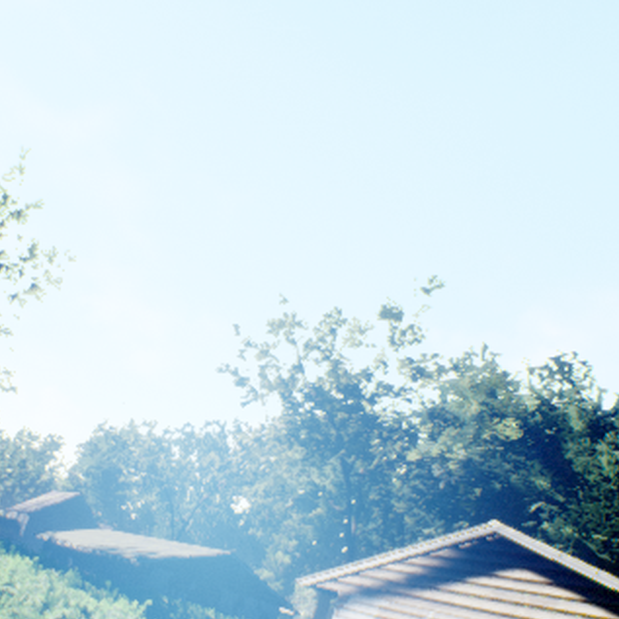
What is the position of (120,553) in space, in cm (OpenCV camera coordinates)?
(-1149, 1495, 3496)

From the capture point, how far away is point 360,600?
679 inches

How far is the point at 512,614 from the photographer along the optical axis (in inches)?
557

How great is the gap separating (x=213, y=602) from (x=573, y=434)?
4667cm

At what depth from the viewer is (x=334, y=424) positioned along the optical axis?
146 ft

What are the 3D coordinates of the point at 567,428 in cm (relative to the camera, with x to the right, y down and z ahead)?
(2602, 1310, 6941)

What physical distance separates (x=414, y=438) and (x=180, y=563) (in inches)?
667

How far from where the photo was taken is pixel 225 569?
36771 mm

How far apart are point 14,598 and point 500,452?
68.2m

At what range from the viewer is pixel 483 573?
597 inches

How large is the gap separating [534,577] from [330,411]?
1078 inches

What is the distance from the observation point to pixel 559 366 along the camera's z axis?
77659mm

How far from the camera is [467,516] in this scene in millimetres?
71150

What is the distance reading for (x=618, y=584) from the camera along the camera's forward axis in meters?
12.6

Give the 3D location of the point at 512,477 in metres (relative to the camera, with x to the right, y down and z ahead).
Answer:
(19.85, 17.42, 65.34)

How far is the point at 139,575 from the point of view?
33686 mm

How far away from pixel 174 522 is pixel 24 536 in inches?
754
